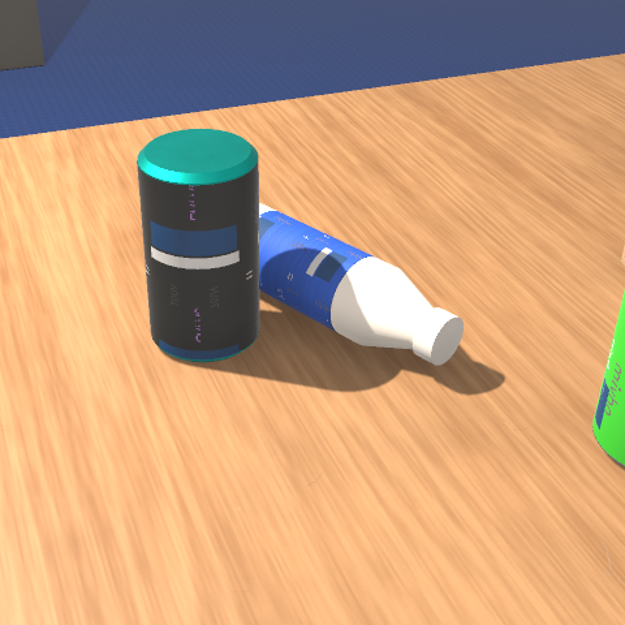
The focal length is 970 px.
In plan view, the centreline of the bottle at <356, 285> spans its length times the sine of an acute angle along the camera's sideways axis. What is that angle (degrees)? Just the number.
48
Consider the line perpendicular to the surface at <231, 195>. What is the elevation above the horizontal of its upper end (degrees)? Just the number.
0
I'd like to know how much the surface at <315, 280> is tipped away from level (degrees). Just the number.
58
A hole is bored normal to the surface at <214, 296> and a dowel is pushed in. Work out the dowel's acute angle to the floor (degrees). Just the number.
0
